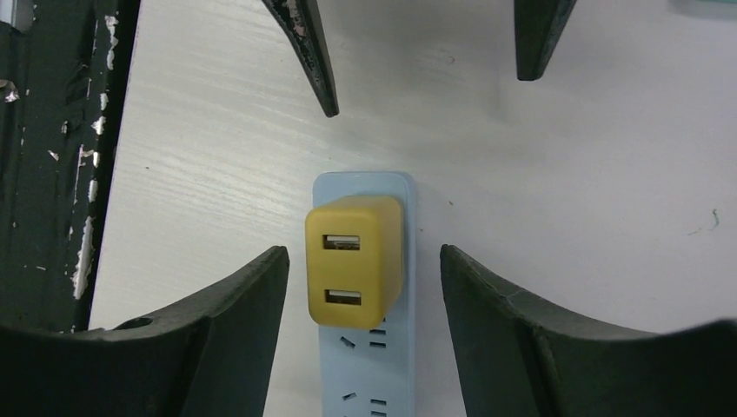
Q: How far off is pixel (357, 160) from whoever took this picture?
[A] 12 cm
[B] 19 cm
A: B
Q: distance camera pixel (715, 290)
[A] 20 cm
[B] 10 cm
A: A
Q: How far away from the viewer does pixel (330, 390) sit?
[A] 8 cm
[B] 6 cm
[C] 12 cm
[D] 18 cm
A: D
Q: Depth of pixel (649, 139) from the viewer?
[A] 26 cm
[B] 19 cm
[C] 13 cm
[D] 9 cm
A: B
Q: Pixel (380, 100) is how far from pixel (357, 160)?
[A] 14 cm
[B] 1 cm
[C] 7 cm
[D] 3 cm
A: D
